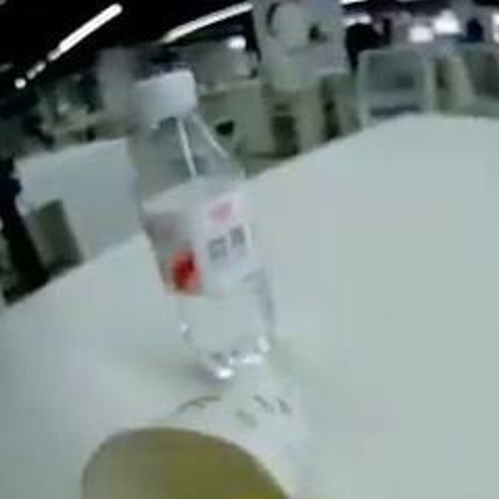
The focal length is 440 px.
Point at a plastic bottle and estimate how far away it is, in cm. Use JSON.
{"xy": [186, 178], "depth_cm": 20.7}
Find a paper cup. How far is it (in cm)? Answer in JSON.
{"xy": [228, 449], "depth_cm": 11.0}
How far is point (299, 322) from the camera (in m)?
0.307
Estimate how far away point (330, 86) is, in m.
2.865
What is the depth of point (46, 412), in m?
0.272
